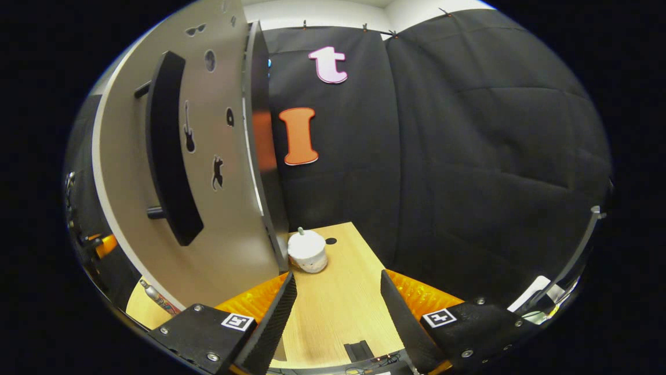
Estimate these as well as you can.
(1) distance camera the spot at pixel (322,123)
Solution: About 31.0 inches
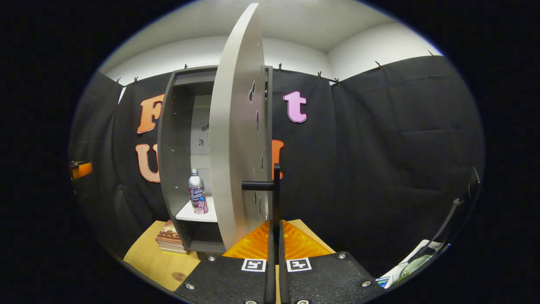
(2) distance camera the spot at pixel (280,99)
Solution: About 35.4 inches
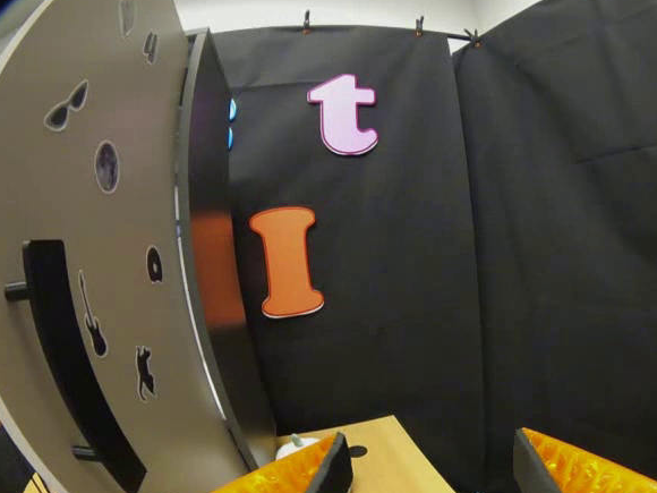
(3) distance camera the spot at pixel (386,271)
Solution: About 35.9 inches
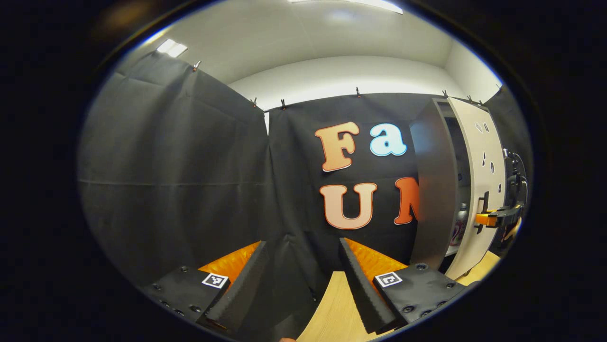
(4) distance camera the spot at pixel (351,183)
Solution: About 32.6 inches
